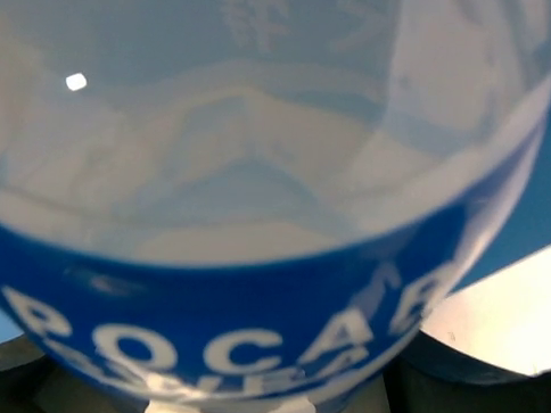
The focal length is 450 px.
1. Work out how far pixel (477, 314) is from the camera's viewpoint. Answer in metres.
roughly 0.227 metres
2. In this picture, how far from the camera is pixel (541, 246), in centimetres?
roughly 24.2 centimetres
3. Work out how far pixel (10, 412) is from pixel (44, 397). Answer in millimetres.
roughly 9 millimetres
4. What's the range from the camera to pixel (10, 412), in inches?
roughly 2.4 inches
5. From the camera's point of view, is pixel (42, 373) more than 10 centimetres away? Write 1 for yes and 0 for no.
0
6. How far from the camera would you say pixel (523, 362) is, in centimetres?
roughly 21.9 centimetres
